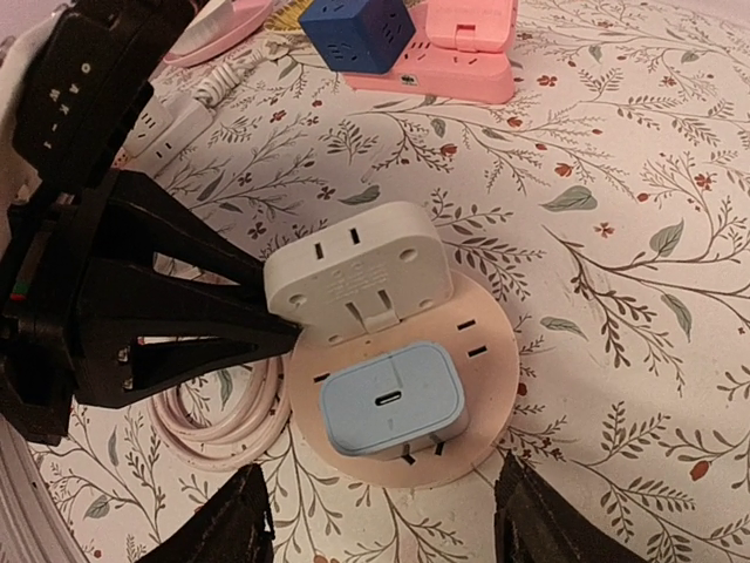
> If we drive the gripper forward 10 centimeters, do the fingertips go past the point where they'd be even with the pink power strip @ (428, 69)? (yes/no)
No
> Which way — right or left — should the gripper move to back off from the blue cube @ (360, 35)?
Right
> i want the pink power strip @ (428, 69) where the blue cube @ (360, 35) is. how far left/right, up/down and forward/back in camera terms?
Left 4.9 centimeters / up 1.6 centimeters / back 2.2 centimeters
